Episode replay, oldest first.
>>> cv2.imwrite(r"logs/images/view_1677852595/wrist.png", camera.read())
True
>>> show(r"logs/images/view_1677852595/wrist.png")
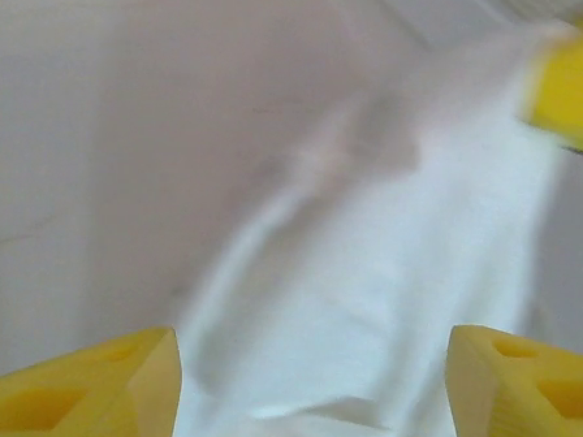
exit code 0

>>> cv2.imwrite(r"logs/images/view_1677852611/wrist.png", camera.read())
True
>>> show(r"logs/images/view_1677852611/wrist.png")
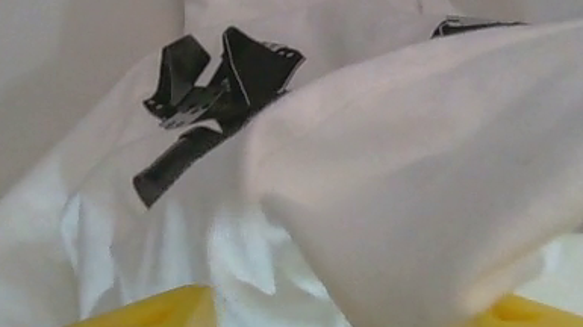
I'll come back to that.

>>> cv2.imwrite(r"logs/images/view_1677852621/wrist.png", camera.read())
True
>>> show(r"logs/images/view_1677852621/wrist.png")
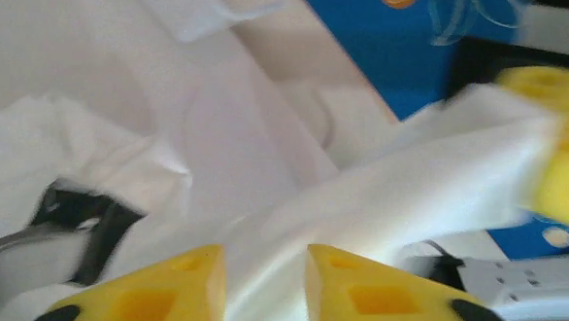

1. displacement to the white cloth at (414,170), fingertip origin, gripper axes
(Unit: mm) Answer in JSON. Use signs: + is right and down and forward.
{"right_mm": 47, "down_mm": -7, "forward_mm": 31}
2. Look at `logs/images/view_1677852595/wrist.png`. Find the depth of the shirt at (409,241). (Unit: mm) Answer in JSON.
{"value_mm": 156}
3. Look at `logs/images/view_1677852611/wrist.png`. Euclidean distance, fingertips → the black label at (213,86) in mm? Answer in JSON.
{"value_mm": 201}
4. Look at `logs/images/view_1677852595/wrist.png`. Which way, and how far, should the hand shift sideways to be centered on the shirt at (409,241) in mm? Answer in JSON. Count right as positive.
{"right_mm": 30}
